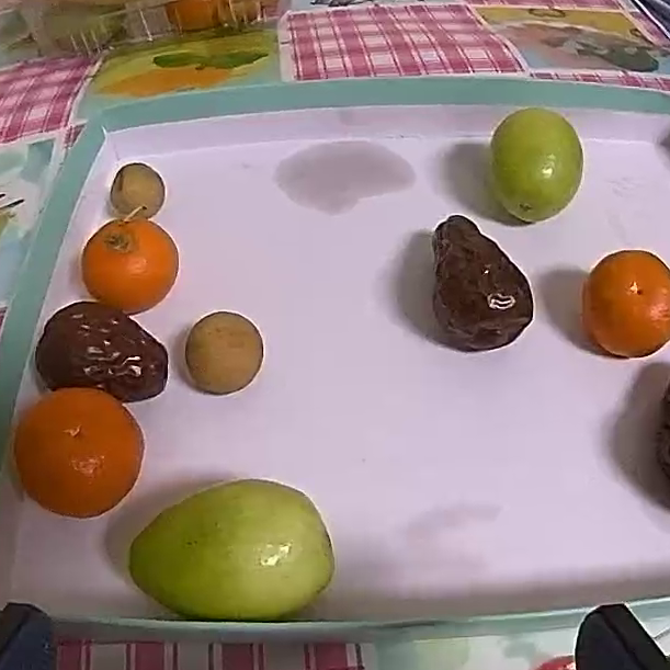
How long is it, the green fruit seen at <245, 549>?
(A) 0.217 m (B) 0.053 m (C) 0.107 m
B
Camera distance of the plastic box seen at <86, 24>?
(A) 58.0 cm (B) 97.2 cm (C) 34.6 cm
C
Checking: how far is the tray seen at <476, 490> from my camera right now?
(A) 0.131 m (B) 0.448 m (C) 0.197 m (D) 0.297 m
C
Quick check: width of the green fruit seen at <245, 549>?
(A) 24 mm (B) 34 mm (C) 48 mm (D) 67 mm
B
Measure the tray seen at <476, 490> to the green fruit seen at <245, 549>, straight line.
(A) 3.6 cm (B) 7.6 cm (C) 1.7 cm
B
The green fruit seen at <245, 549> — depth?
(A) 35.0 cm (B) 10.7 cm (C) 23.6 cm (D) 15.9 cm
D
